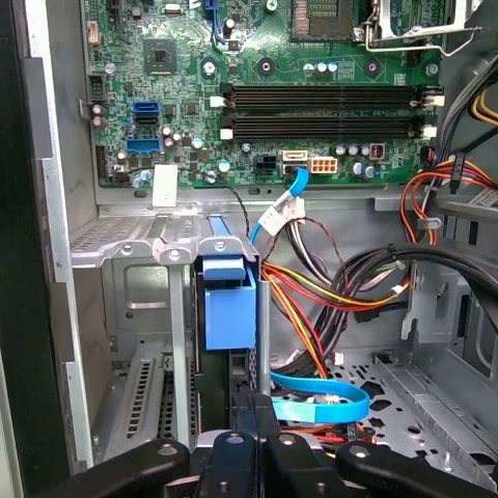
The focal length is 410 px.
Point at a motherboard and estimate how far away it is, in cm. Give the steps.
Pixel: (240, 92)
Edges: (89, 93), (441, 93)
Span in pixels = 441 − 89 = 352 px
Real span ≈ 23.8 cm
Depth = focal length × real span ÷ span in pixels = 410 × 23.8 ÷ 352 = 27.7 cm
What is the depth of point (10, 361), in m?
0.149
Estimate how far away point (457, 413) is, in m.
0.278
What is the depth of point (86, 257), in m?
0.168
